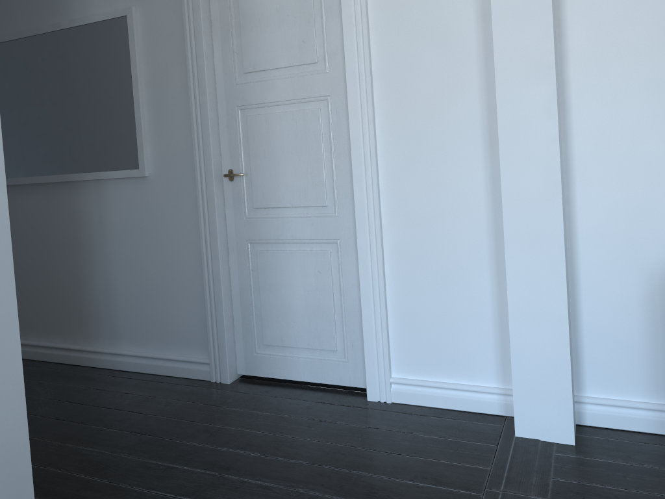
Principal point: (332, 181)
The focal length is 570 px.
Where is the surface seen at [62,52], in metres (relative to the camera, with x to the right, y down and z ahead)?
(-1.63, -0.77, 3.45)

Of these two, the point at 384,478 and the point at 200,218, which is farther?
the point at 200,218

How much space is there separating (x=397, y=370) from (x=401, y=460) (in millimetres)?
553

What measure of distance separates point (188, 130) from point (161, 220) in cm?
55

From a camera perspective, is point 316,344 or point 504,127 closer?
point 504,127

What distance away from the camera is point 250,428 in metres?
2.56

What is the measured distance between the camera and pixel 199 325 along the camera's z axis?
10.5 ft

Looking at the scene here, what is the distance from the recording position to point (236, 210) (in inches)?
122

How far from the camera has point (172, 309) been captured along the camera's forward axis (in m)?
3.26

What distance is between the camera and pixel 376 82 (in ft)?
8.77

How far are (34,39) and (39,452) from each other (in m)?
2.38

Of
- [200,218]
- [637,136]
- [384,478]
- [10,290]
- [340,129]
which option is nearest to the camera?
[10,290]

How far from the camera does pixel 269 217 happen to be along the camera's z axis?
3021mm

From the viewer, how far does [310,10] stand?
2846 millimetres

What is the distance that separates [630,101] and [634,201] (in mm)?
396

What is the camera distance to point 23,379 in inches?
67.6

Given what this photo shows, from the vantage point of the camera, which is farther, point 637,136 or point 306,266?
point 306,266

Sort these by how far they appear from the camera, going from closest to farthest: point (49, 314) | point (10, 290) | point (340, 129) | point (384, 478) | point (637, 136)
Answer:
point (10, 290) → point (384, 478) → point (637, 136) → point (340, 129) → point (49, 314)

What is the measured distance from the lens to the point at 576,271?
237 cm

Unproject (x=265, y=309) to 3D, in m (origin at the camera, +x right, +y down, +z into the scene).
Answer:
(-0.36, 0.69, 3.06)

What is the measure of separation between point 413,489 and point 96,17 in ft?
9.60

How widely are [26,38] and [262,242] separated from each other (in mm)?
2022

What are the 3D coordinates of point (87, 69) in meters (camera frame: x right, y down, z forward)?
(-1.44, -0.66, 3.38)
